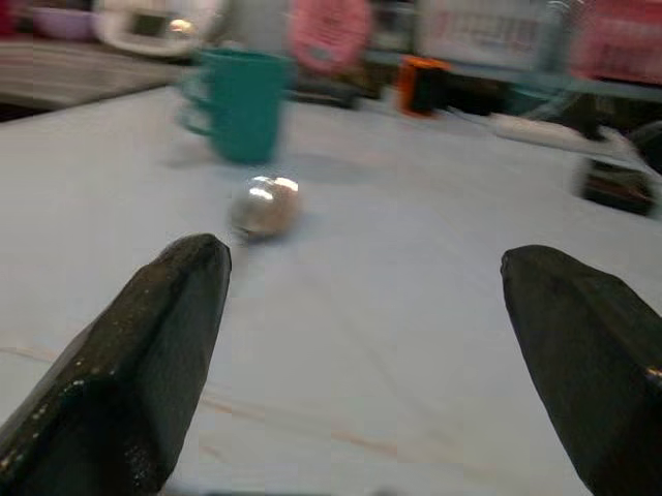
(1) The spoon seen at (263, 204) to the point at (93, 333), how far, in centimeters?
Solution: ~21.6 centimeters
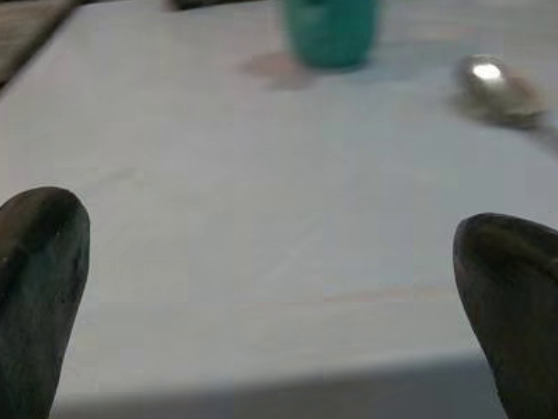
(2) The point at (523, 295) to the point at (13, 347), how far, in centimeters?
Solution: ~6.8 centimeters
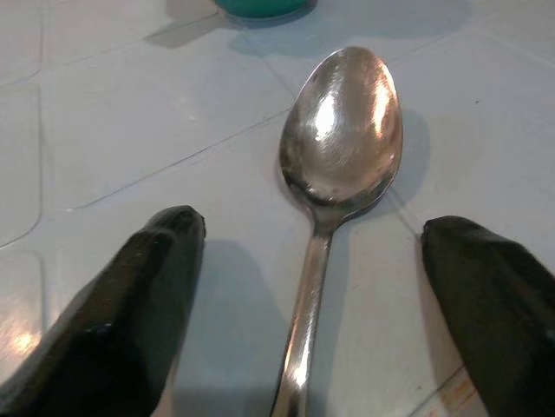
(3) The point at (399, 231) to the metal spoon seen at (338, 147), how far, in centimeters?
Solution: ~3.3 centimeters
